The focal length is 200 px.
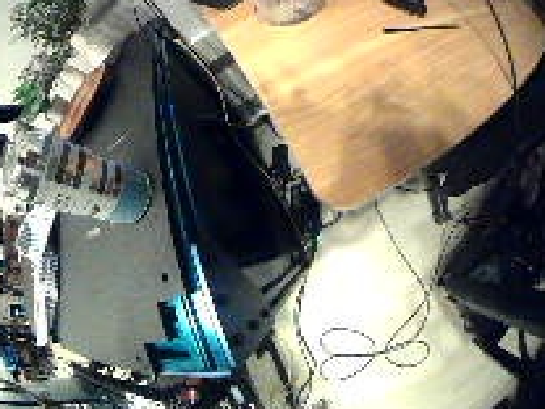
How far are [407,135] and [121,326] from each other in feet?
1.262

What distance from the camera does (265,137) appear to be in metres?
1.065

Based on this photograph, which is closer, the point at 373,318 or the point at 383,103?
the point at 383,103

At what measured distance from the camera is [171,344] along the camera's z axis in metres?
0.180

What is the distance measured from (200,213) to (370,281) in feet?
2.836

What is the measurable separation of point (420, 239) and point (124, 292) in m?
1.042

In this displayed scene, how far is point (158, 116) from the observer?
248 millimetres

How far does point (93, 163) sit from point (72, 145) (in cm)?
2.8

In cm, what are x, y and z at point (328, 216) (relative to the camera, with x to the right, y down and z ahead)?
(26.1, 5.7, 91.4)

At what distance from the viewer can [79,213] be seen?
141 mm

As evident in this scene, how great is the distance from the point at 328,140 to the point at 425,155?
8.9 cm

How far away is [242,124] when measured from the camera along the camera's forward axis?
3.266 feet

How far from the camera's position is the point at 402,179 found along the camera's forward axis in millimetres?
151

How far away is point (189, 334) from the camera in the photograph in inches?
6.91

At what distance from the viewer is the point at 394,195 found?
0.854 metres

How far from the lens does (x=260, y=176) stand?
0.842 metres

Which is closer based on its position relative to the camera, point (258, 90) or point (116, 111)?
point (258, 90)

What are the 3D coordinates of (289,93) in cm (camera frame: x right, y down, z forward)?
(2.1, -11.7, 19.2)

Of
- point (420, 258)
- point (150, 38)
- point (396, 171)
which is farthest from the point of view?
point (420, 258)

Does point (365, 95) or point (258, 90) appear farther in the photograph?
point (258, 90)

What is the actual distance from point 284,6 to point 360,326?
1.099 meters

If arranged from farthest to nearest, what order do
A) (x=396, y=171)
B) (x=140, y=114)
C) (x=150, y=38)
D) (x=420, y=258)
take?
1. (x=420, y=258)
2. (x=150, y=38)
3. (x=140, y=114)
4. (x=396, y=171)

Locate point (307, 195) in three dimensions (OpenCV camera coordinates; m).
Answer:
(0.164, -0.041, 0.913)
